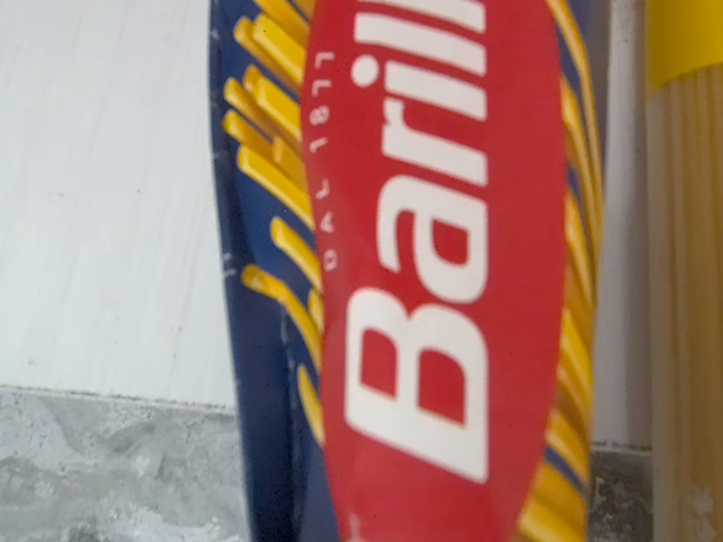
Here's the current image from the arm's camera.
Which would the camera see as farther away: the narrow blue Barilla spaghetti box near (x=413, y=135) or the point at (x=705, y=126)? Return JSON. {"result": "point at (x=705, y=126)"}
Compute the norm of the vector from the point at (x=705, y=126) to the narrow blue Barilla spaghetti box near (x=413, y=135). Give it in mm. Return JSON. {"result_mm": 94}
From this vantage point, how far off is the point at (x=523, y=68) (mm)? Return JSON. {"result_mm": 73}
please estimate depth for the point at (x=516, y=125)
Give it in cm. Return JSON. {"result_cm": 7.2}
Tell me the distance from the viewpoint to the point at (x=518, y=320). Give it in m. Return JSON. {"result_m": 0.066}
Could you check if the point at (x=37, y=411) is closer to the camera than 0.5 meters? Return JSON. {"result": true}
